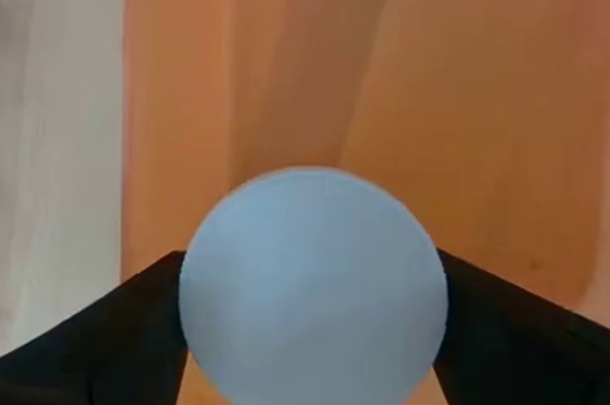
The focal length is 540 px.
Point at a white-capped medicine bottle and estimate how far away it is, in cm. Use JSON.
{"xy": [314, 295], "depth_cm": 8.7}
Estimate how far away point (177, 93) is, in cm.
16.3
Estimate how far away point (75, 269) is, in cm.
17.5
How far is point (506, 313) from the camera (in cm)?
7.3
